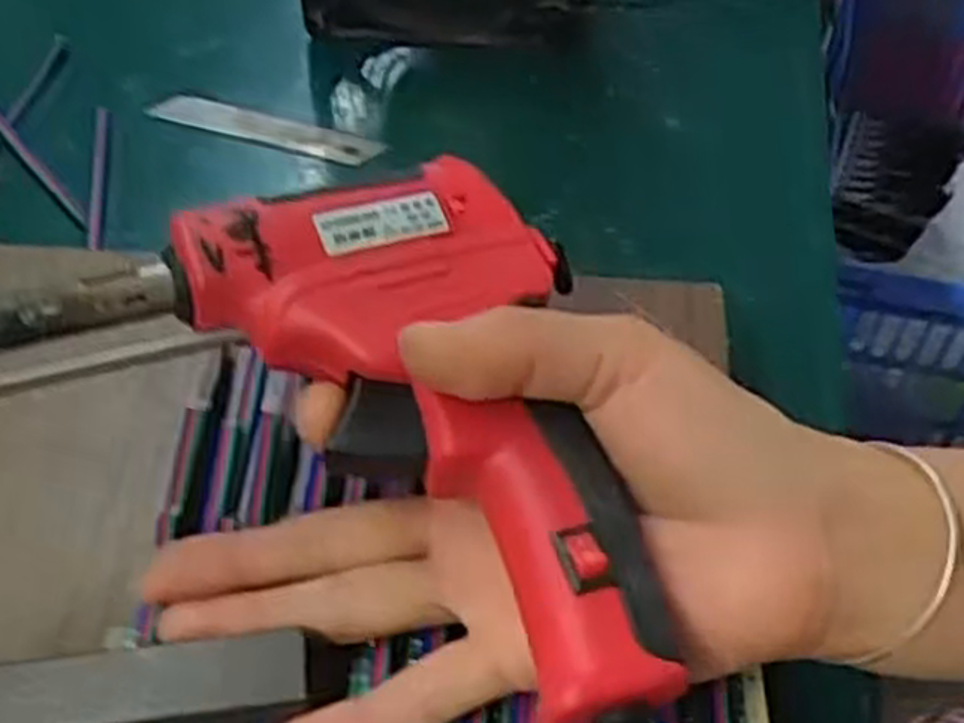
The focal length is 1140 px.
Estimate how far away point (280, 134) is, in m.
0.476
